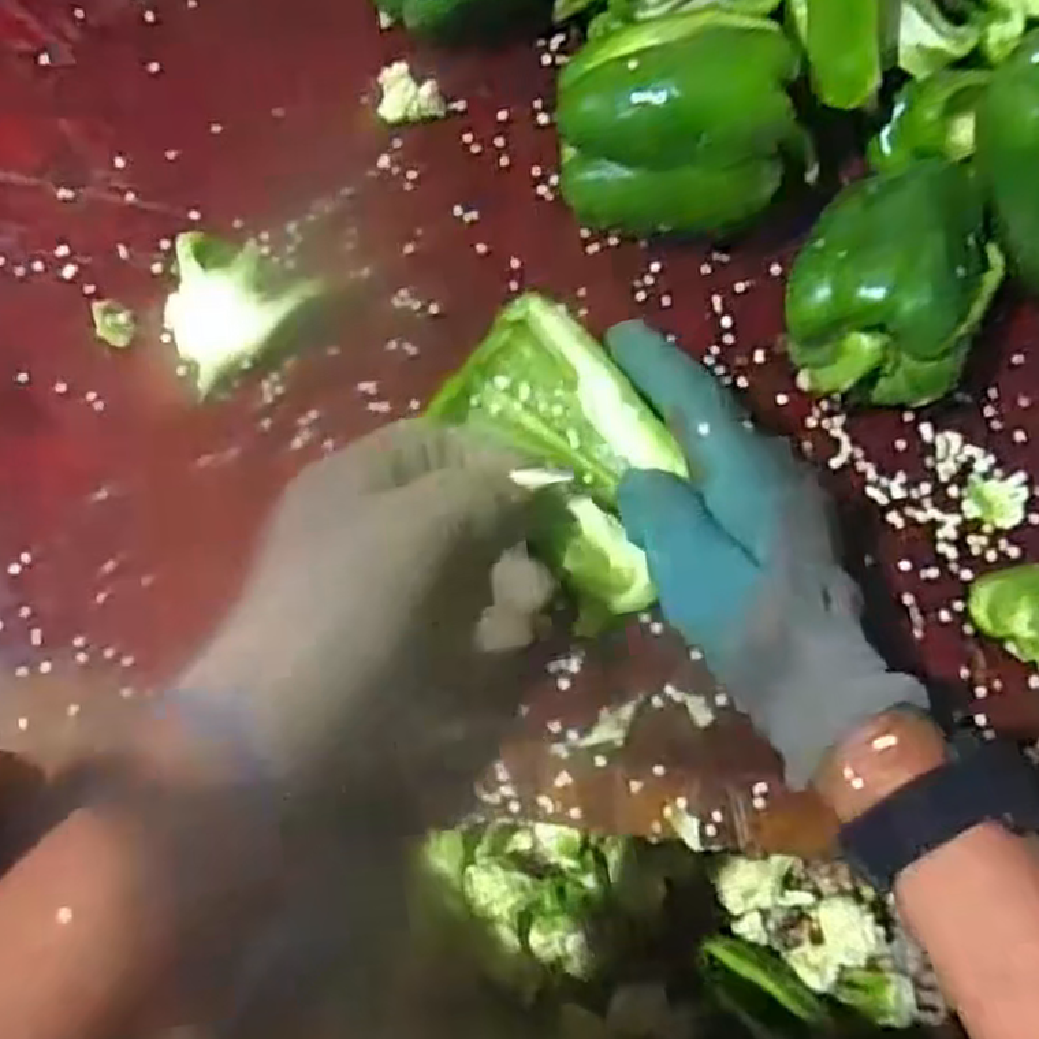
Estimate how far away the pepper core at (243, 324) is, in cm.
45.9
